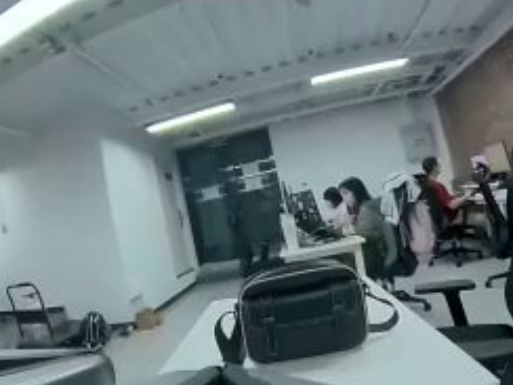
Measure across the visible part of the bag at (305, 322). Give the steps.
Actual size ~ 18.3 cm
Opposite edges: (297, 264), (311, 356)
Size in the image = sqrt((311 - 297)**2 + (356 - 264)**2) = 93 px
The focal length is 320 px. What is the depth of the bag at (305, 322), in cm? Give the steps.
Distance from the camera = focal length * actual size / size in the image = 320 * 18.3 / 93 = 63.0 cm
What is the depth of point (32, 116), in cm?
357.9
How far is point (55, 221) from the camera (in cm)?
375.3
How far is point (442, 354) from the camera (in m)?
0.473
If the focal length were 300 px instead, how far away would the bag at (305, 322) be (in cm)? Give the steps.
Distance from the camera = focal length * actual size / size in the image = 300 * 18.3 / 93 = 59.0 cm
